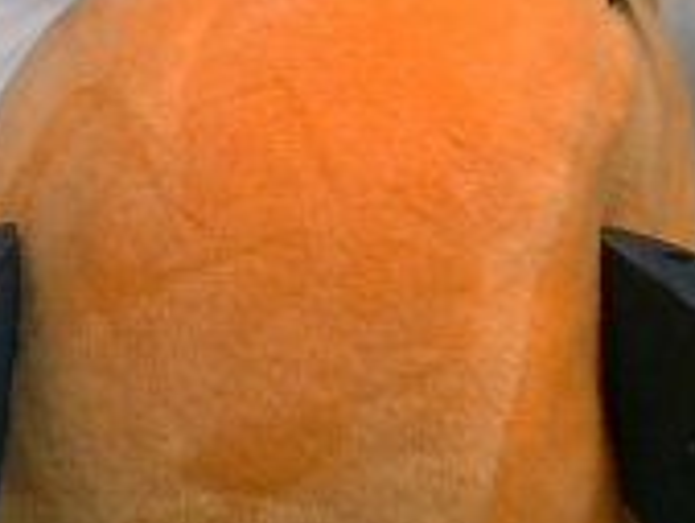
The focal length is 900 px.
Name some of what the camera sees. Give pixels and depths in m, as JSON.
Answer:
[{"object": "rounded orange plush toy", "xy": [314, 306], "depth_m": 0.078}]

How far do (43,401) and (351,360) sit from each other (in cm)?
3.0

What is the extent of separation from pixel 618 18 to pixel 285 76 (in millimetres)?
38

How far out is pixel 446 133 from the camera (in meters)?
0.084

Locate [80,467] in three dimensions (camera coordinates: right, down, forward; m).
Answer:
(-0.025, 0.019, 0.080)

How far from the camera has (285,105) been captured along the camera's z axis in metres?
0.084

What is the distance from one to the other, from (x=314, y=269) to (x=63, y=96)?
36 mm

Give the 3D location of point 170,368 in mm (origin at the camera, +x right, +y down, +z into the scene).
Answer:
(-16, 10, 79)

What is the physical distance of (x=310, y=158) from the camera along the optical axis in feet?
0.270

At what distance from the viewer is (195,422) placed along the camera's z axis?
0.077m

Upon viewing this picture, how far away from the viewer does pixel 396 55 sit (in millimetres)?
86

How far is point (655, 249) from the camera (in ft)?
0.300

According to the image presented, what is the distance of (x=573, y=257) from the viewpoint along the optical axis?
0.087 metres

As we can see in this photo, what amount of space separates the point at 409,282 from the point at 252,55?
0.090 feet

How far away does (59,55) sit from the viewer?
97 mm
